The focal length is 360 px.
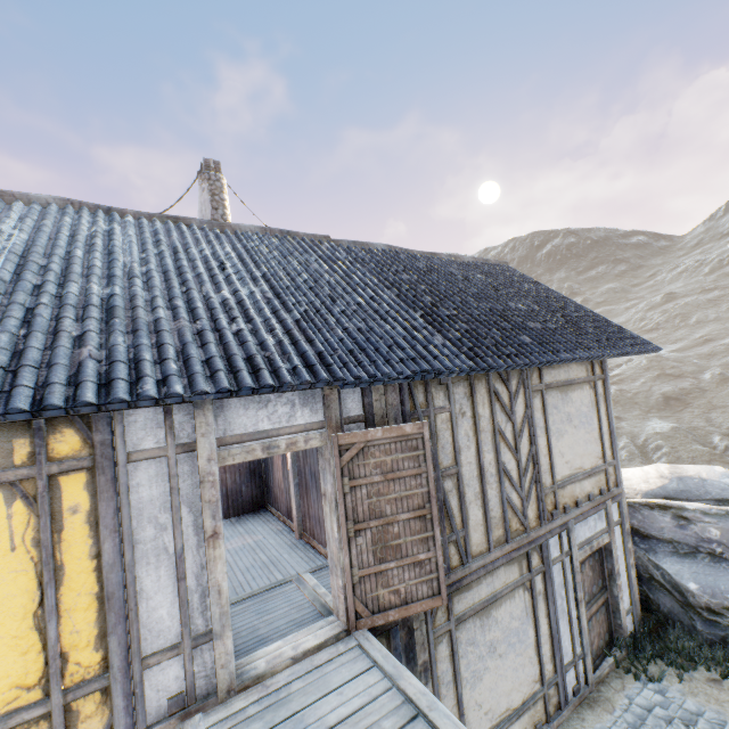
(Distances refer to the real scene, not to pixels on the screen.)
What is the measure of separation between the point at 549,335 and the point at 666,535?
5677 mm

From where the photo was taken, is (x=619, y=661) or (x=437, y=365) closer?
(x=437, y=365)

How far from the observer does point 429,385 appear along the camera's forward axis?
509 centimetres

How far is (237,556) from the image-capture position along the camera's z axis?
21.3 ft

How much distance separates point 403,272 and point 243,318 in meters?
4.02

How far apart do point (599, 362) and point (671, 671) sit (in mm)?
5750

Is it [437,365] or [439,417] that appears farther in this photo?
[439,417]

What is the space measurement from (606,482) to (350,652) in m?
6.19

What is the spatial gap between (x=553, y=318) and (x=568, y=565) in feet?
15.3

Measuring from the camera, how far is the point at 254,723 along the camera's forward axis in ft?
10.2

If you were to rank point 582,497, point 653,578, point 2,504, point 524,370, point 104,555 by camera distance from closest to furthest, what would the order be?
point 2,504
point 104,555
point 524,370
point 582,497
point 653,578

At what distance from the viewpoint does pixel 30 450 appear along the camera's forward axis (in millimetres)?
2887

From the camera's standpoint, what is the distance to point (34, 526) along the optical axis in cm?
286

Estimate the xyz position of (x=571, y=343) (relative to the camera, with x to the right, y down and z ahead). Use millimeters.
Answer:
(3729, -380, 6574)

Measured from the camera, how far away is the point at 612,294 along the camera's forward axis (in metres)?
72.6

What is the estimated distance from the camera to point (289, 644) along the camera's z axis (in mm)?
3934

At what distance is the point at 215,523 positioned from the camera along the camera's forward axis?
3480mm

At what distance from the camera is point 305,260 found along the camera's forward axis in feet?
20.9

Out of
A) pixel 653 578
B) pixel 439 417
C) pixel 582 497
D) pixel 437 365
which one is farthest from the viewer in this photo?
pixel 653 578

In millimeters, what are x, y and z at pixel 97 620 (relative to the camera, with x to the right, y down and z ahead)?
(-2206, 2112, 3010)

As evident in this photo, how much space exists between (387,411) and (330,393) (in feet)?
2.85

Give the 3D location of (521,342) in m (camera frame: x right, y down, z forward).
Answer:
(2.56, -0.36, 5.96)

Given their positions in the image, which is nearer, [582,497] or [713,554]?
[582,497]
